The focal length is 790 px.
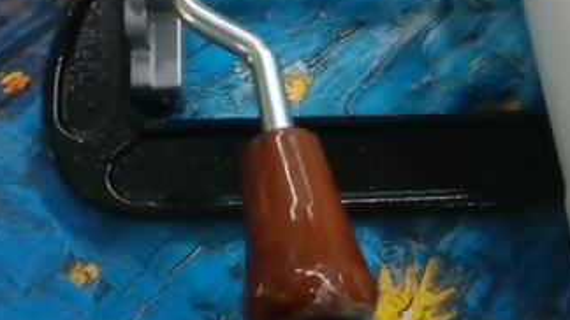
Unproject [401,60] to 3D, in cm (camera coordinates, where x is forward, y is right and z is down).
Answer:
(38.7, 5.7, -4.9)

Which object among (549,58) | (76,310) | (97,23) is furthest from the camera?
(97,23)

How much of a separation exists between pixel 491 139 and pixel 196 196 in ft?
0.45

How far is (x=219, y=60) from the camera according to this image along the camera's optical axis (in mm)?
387

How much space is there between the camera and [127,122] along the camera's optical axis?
1.184ft

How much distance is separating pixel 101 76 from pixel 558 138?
20.3cm

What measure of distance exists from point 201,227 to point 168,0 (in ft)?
0.33

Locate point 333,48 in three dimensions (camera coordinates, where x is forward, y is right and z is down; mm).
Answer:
(388, 24, -55)

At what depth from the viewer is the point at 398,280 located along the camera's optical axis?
35.3 cm

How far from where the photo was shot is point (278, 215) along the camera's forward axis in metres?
0.24

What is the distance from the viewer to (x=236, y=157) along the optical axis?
1.175ft

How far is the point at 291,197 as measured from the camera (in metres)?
0.25

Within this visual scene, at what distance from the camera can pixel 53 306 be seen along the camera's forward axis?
1.141 ft

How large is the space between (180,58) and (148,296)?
0.345 ft

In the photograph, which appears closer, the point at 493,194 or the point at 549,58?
the point at 549,58

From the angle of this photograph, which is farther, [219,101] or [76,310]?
[219,101]

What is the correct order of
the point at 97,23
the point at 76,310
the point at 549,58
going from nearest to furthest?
the point at 549,58 < the point at 76,310 < the point at 97,23

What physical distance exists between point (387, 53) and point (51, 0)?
0.544 ft

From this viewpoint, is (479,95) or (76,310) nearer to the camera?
(76,310)

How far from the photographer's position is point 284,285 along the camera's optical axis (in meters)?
0.23

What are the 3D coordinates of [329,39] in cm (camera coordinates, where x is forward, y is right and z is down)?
(39.0, 2.2, -5.9)

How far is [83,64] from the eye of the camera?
371mm

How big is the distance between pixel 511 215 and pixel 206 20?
164 millimetres
